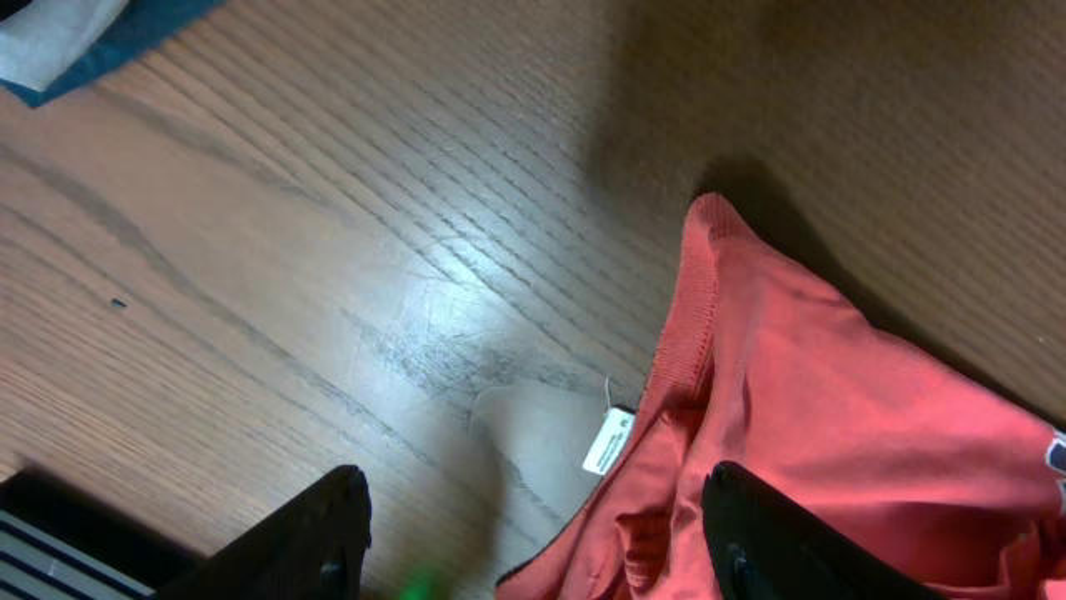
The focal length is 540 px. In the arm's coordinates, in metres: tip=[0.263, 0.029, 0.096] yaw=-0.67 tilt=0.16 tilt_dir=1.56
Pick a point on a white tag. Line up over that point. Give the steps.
White tag: pixel (608, 444)
Going straight down, the gripper lands at: (564, 296)
Gap right in the image ≈ 0.019 m
Gap up in the image ≈ -0.063 m
Image right, in the arm's axes = (cos(yaw), sin(yaw)) = (cos(-0.67), sin(-0.67)) = (0.784, -0.621)
Image up, in the arm's axes = (-sin(yaw), cos(yaw)) = (0.621, 0.784)
Move = gap right × image right + gap up × image up = 0.019 × (0.784, -0.621) + (-0.063) × (0.621, 0.784) = (-0.024, -0.061) m
New position = tip + move = (0.263, 0.029) + (-0.024, -0.061) = (0.239, -0.032) m
Length of the move = √((-0.024)² + (-0.061)²) = 0.066 m
Lined up before moving (within 0.02 m)? 0.066 ≥ 0.02, so no
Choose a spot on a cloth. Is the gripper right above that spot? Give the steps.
Cloth: pixel (790, 392)
Going straight down, the gripper lands at: (564, 296)
Gap right in the image ≈ 0.083 m
Gap up in the image ≈ -0.032 m
Image right, in the arm's axes = (cos(yaw), sin(yaw)) = (cos(-0.67), sin(-0.67)) = (0.784, -0.621)
Image up, in the arm's axes = (-sin(yaw), cos(yaw)) = (0.621, 0.784)
Move = gap right × image right + gap up × image up = 0.083 × (0.784, -0.621) + (-0.032) × (0.621, 0.784) = (0.045, -0.077) m
New position = tip + move = (0.263, 0.029) + (0.045, -0.077) = (0.308, -0.048) m
Length of the move = √(0.045² + (-0.077)²) = 0.089 m
Lined up (within 0.02 m)? 0.089 ≥ 0.02, so no
